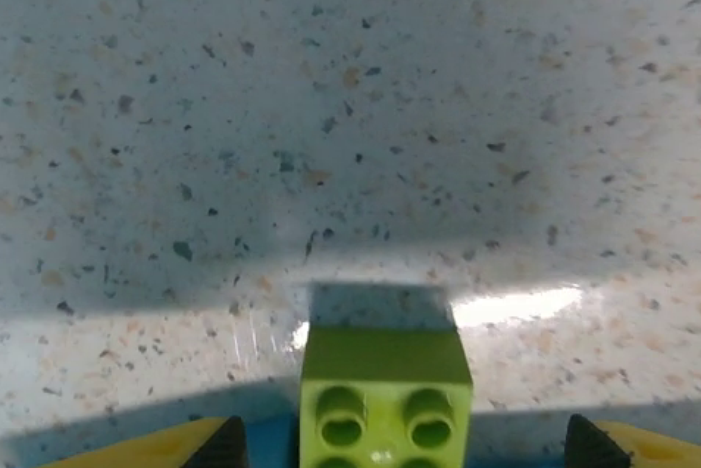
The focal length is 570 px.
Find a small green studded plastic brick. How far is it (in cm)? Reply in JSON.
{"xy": [385, 393], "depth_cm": 10.3}
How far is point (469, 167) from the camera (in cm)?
10.9
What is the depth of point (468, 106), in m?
0.105
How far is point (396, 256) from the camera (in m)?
0.114
